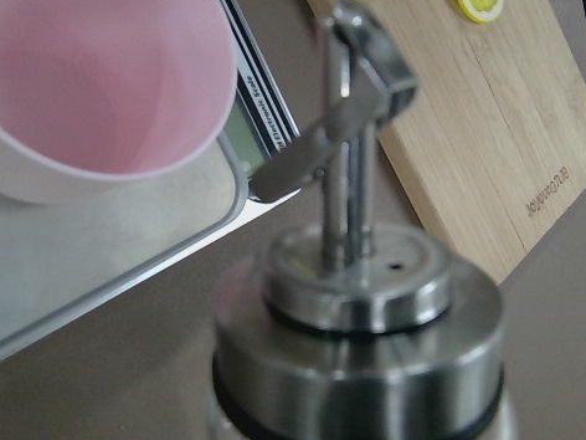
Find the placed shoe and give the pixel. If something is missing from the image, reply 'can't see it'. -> can't see it
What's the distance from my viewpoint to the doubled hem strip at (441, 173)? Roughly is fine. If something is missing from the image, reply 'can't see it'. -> can't see it
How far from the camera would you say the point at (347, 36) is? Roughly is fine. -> 14cm
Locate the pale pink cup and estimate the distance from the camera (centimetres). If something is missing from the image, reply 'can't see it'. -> (75, 75), 22cm
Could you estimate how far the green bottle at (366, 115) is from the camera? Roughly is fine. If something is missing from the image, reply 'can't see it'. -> can't see it
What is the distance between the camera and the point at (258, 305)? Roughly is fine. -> 18cm
